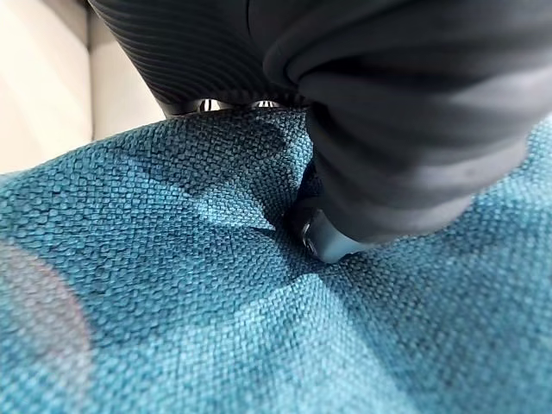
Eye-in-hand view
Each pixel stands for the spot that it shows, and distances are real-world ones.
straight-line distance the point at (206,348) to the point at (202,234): 0.031 meters.
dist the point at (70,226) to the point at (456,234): 0.111 meters.
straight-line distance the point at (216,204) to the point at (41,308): 0.051 meters.
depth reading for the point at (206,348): 0.071 meters.
